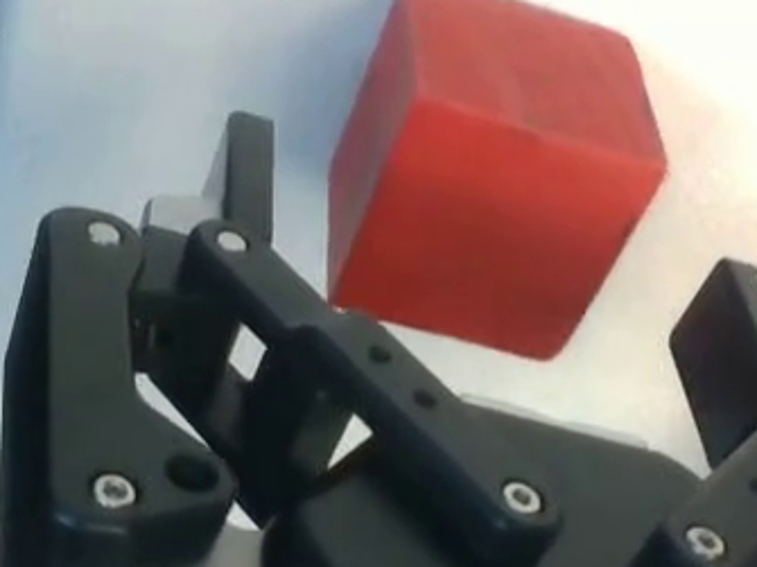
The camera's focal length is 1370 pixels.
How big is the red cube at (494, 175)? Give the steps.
Real span ≈ 6.7 cm
Edge pixels: (444, 334), (548, 11)
Span in the image = √((548 − 444)² + (334 − 11)²) = 339 px
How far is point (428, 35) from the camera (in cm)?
25.2
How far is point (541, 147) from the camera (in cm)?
24.0
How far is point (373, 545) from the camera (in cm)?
14.3
